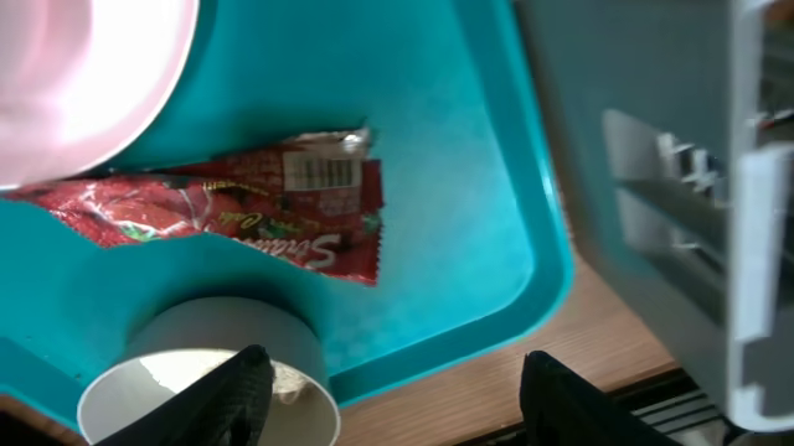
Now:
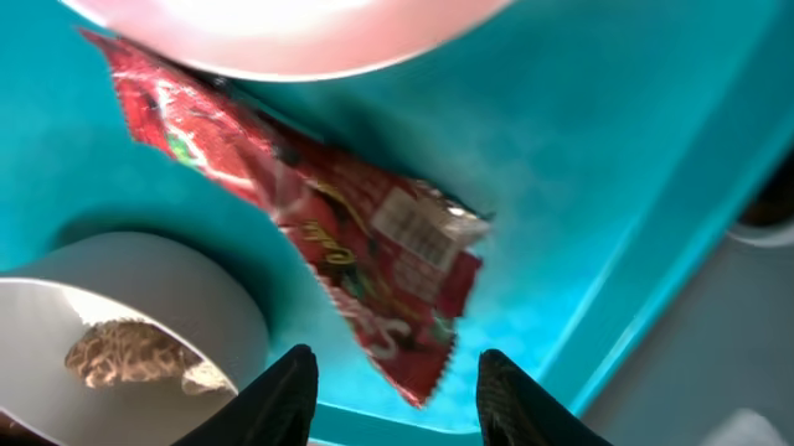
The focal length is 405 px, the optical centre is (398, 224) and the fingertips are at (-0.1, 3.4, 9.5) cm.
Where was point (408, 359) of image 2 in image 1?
[349, 257]
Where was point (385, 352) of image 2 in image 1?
[324, 261]
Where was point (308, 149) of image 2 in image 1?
[204, 171]
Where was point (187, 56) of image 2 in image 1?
[77, 166]
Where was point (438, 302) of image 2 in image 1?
[362, 208]
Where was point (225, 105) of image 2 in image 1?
[120, 181]
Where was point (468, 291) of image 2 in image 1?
[380, 186]
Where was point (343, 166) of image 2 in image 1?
[239, 166]
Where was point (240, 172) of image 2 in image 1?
[175, 218]
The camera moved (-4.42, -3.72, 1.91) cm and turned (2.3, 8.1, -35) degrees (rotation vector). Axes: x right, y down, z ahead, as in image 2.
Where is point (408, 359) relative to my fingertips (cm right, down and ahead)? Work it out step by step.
Same point in image 1: (349, 257)
Lens distortion: small
Corrected for the turn = (349, 257) rotated by (-2.3, -8.1, 35) degrees = (277, 221)
Shift in y = 221 - 359 = -138 px
Pixels from centre = 221 - 224 = -3 px
Depth = (focal length * move down - pixels from centre * move ahead) / shift = (405 * (-3.72) - (-3) * 1.91) / (-138) = (-1506.6 - (-5.73)) / (-138) = -1500.87 / (-138) = 10.9 cm
Right of the camera = (x - centre x) * depth / focal length = (408 - 398) * 10.9 / 405 = 0.3 cm
Down from the camera = (y - centre y) * depth / focal length = (359 - 224) * 10.9 / 405 = 3.6 cm
From the fingertips = (right, down, depth) - fingertips = (0.3, 3.6, 10.9) - (-0.1, 3.4, 9.5) = (0.4, 0.2, 1.4) cm
Between the fingers? maybe
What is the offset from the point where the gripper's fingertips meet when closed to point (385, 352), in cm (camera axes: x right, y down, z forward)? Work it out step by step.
Same point in image 1: (324, 261)
Lens distortion: small
Corrected for the turn = (324, 261) rotated by (-2.3, -8.1, 35) degrees = (253, 210)
Shift in y = 210 - 352 = -142 px
Pixels from centre = 210 - 224 = -14 px
Depth = (focal length * move down - pixels from centre * move ahead) / shift = (405 * (-3.72) - (-14) * 1.91) / (-142) = (-1506.6 - (-26.74)) / (-142) = -1479.86 / (-142) = 10.4 cm
Right of the camera = (x - centre x) * depth / focal length = (385 - 398) * 10.4 / 405 = -0.3 cm
Down from the camera = (y - centre y) * depth / focal length = (352 - 224) * 10.4 / 405 = 3.3 cm
From the fingertips = (right, down, depth) - fingertips = (-0.3, 3.3, 10.4) - (-0.1, 3.4, 9.5) = (-0.2, -0.1, 0.9) cm
Between the fingers? maybe
